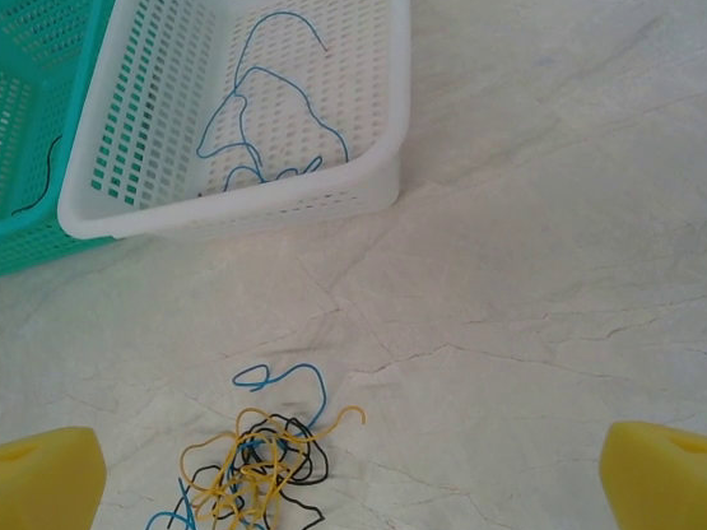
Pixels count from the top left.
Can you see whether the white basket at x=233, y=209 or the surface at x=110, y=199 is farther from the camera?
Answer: the surface at x=110, y=199
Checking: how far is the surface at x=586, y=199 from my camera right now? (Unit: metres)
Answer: Its depth is about 0.317 m.
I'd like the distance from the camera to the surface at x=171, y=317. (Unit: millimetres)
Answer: Maybe 414 mm.
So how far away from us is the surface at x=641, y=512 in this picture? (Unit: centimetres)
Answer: Depth: 8.3 cm.
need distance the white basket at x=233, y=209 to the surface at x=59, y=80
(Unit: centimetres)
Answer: Straight line: 50.0 cm.
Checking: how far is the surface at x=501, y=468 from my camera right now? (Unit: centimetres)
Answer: Its depth is about 28.0 cm.
